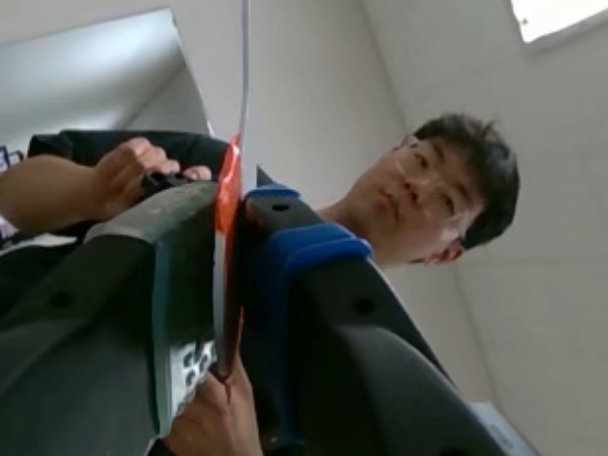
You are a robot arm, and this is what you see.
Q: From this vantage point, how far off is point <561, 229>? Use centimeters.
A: 211 centimetres.
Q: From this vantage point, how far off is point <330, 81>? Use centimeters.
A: 264 centimetres.
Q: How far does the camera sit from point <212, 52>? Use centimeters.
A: 252 centimetres.
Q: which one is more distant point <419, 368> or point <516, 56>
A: Point <516, 56>.
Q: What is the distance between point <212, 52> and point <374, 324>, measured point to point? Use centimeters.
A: 252 centimetres.
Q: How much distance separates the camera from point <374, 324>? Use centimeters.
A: 9 centimetres.
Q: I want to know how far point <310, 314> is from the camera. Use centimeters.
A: 10 centimetres.
